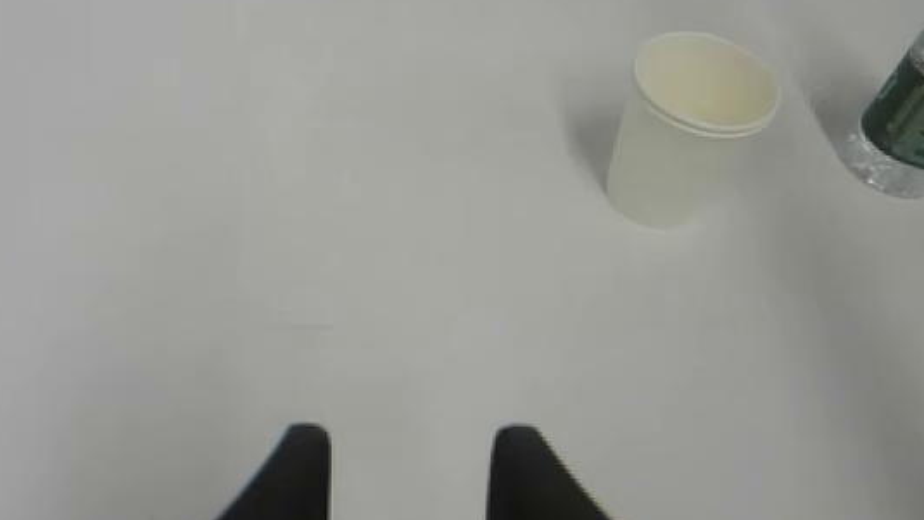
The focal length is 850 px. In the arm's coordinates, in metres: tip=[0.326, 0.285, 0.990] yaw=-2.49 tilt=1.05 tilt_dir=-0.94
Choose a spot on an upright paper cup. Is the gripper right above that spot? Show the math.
Upright paper cup: at (688, 126)
Spot straight below the gripper: below the picture
Gap right in the picture ≈ 0.141 m
Gap up in the picture ≈ 0.252 m
Picture right, in the arm's axes = (cos(yaw), sin(yaw)) = (cos(-2.49), sin(-2.49)) = (-0.795, -0.606)
Picture up, in the arm's axes = (-sin(yaw), cos(yaw)) = (0.606, -0.795)
Move = gap right × picture right + gap up × picture up = 0.141 × (-0.795, -0.606) + 0.252 × (0.606, -0.795) = (0.041, -0.286) m
New position = tip + move = (0.326, 0.285) + (0.041, -0.286) = (0.367, -0.001) m
Distance to move = √(0.041² + (-0.286)²) = 0.289 m
Lined up (within 0.02 m)? 0.289 ≥ 0.02, so no
